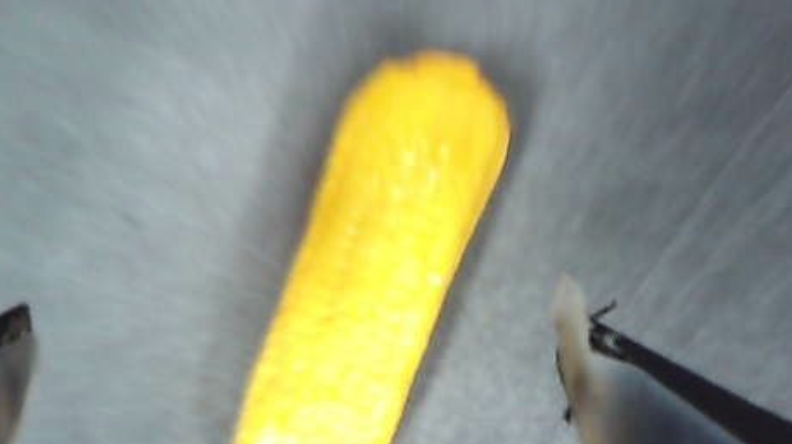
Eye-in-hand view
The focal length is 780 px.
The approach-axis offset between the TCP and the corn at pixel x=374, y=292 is 0.05m.
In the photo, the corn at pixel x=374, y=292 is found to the right of the gripper.
